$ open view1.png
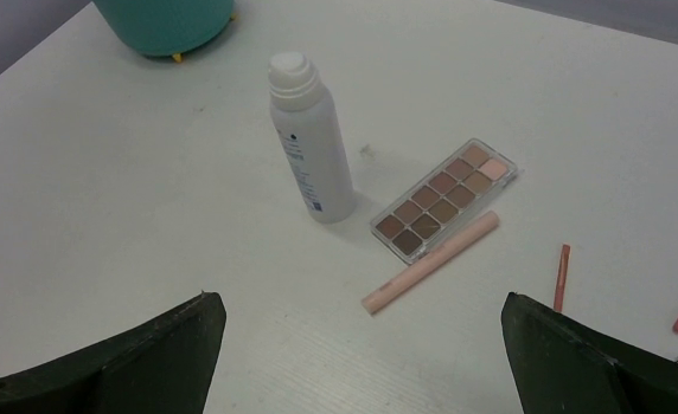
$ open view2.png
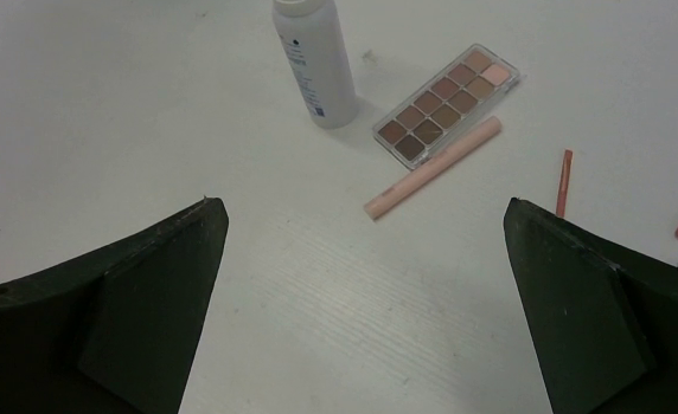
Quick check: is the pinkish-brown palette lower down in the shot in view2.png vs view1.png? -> no
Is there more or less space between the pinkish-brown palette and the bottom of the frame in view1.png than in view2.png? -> less
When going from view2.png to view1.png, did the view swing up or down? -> up
